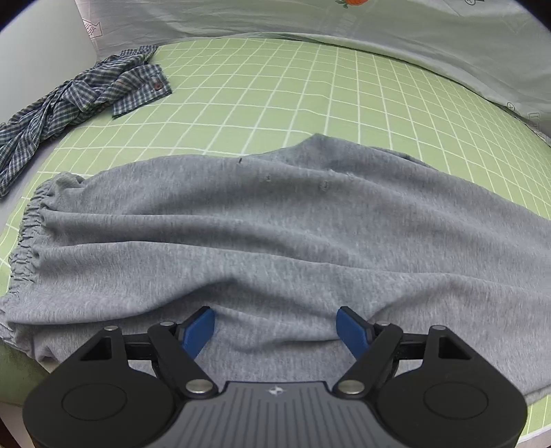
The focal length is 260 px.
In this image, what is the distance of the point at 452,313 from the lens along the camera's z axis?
149 mm

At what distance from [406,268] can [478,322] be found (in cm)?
7.8

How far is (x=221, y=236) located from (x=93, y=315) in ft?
0.337

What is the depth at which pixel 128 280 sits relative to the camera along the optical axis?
0.149 meters

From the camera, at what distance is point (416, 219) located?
0.184 m

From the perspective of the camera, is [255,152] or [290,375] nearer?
[290,375]

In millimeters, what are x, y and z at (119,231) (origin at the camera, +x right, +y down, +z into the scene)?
(-110, -14, 159)

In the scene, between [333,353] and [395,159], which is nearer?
[333,353]

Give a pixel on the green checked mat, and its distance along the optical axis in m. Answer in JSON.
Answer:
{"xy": [276, 90], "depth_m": 0.297}

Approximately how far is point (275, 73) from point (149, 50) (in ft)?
1.106

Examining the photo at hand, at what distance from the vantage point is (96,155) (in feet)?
0.820

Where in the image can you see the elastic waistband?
[26,241]

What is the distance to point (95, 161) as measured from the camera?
9.63 inches

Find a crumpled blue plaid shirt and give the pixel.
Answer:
(76, 100)

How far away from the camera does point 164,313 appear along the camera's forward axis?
0.492ft

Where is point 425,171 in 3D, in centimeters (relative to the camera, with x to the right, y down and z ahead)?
(14.1, -7.3, 20.1)

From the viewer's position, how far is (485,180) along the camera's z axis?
9.16 inches

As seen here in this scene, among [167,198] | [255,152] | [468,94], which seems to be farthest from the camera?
[468,94]

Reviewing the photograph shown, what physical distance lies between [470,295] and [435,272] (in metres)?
0.036

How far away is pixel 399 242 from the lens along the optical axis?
7.10 inches
